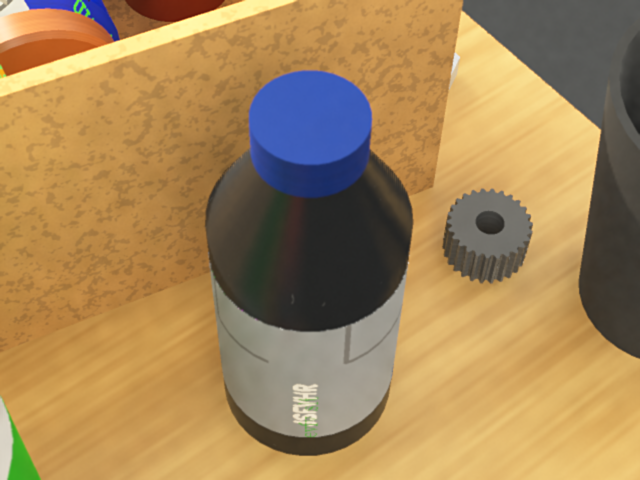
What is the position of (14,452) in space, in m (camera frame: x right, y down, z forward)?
(-0.068, 0.047, 0.252)

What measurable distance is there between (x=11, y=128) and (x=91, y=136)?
0.082ft

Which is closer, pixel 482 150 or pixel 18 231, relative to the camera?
pixel 18 231

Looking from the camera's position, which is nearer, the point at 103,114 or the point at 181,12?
the point at 103,114

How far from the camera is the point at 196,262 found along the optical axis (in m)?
0.40

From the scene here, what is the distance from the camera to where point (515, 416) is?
0.38 m

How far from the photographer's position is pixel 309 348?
313 millimetres

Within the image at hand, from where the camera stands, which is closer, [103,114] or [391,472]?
[103,114]

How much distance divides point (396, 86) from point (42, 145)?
119mm

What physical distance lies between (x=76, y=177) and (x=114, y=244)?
0.04 metres

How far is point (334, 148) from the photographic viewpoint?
27.0cm

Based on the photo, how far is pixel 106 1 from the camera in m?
0.49

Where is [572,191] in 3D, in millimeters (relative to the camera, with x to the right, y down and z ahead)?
(97, -19, 437)

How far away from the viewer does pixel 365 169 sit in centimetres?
28.8

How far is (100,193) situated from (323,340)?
9.0 cm

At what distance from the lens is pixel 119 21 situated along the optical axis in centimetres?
48.0

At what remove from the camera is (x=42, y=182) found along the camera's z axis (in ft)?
1.10

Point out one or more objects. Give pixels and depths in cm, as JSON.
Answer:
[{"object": "bottle", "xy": [308, 267], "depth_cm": 28.9}]
